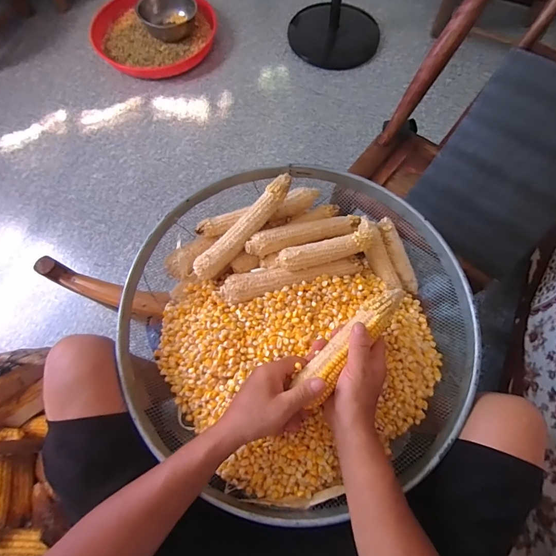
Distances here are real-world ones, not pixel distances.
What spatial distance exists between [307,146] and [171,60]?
0.641 metres

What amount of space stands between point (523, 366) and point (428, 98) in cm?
98.6

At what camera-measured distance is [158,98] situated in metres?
1.250

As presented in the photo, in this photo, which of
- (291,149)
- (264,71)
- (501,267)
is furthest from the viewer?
(264,71)

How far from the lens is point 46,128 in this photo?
1179 mm

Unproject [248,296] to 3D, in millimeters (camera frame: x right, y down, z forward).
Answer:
(-45, 28, 518)

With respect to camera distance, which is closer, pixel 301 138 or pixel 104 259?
pixel 104 259

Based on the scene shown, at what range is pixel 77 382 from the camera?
41.7 cm

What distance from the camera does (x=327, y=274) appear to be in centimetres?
52.4

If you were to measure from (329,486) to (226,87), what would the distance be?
1.307 m

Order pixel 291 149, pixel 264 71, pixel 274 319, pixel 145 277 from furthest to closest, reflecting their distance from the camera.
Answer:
1. pixel 264 71
2. pixel 291 149
3. pixel 145 277
4. pixel 274 319

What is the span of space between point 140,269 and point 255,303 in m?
0.181

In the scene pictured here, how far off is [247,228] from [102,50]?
1257 mm

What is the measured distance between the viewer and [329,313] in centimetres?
52.0

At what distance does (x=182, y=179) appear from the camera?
1.121 meters

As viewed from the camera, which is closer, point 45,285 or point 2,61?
point 45,285

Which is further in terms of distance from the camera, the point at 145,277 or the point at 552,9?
the point at 145,277

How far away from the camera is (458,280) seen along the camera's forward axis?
0.510 meters

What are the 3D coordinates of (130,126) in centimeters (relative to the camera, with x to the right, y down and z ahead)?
(-52.2, -53.7, 119.3)

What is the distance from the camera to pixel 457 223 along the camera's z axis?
679 millimetres

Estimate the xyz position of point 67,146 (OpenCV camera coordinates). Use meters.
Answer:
(-0.723, -0.453, 1.160)

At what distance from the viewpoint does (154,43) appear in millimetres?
1296

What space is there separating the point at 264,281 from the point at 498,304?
2.557 ft
